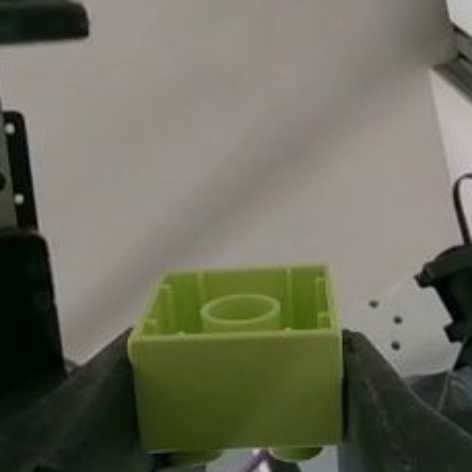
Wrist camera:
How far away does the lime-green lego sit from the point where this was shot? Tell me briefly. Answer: Close to 4.9in.
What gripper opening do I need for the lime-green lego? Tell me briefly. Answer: I'd say 1.3in.
